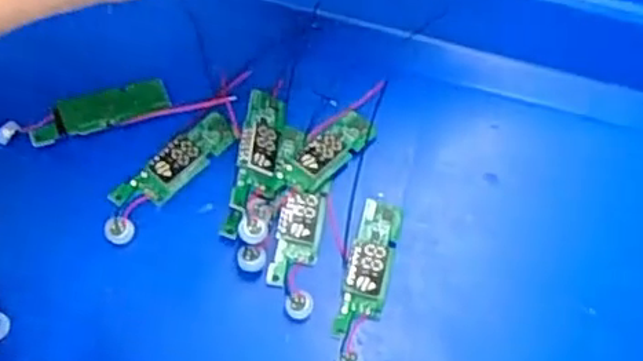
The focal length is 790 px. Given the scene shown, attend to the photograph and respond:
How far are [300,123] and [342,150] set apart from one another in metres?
0.02

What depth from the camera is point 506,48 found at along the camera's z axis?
0.869ft

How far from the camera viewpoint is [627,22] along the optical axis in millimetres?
250

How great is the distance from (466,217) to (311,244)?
49 millimetres

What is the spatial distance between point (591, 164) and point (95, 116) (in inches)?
6.23

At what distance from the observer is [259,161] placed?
9.22 inches

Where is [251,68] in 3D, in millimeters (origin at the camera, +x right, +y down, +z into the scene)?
(-23, -37, 260)

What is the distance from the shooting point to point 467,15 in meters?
0.26

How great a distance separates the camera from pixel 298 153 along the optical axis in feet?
0.80

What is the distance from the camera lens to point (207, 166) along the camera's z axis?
0.25 meters

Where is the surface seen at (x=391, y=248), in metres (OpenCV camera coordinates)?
(0.021, 0.020, 0.232)

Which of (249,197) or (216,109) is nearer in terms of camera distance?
(249,197)

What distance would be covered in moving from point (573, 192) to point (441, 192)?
0.144ft

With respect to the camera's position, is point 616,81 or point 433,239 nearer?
point 433,239

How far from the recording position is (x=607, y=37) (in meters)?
0.25

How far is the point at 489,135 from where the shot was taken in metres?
0.26

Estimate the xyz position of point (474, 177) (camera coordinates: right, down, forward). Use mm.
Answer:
(49, -1, 248)

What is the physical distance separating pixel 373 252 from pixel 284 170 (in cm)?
3.8

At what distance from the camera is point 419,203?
0.799ft

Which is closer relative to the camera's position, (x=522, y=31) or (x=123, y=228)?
(x=123, y=228)

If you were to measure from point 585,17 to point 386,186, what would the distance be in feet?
0.28
